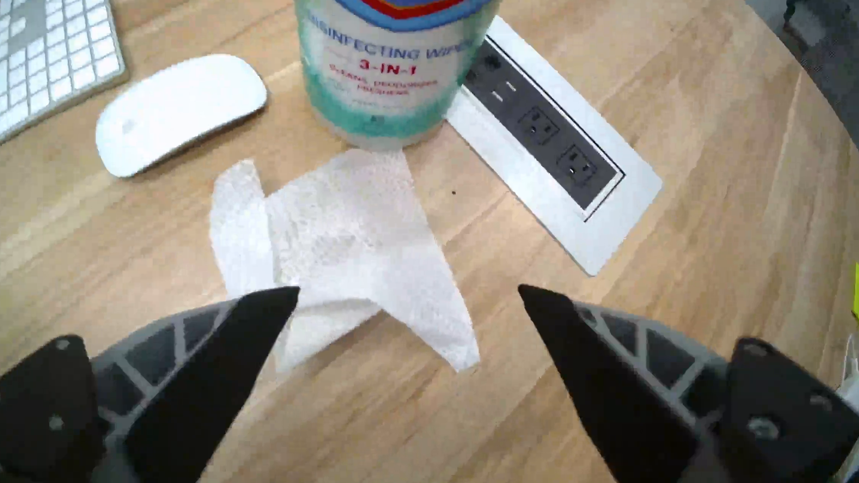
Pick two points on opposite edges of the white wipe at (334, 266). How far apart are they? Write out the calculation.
Actual size: about 12.8 cm
Endpoints: (223, 278), (443, 256)
Size in pixels = sqrt((443 - 223)^2 + (278 - 256)^2) = 221 px
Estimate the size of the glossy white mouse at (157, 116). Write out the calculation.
Actual size: about 11.1 cm
Endpoints: (97, 148), (252, 67)
Size in pixels = sqrt((252 - 97)^2 + (148 - 67)^2) = 175 px
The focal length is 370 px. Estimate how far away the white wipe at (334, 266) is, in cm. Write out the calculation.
Depth = focal length * actual size / size in pixels = 370 * 12.8 / 221 = 21.4 cm
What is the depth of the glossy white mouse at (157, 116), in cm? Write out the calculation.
Depth = focal length * actual size / size in pixels = 370 * 11.1 / 175 = 23.5 cm
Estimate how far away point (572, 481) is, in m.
0.194
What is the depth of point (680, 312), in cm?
25.1
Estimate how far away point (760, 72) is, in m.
0.414
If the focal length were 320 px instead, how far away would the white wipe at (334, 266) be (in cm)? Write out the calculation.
Depth = focal length * actual size / size in pixels = 320 * 12.8 / 221 = 18.5 cm
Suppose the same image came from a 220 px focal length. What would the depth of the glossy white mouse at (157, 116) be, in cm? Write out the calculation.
Depth = focal length * actual size / size in pixels = 220 * 11.1 / 175 = 14.0 cm
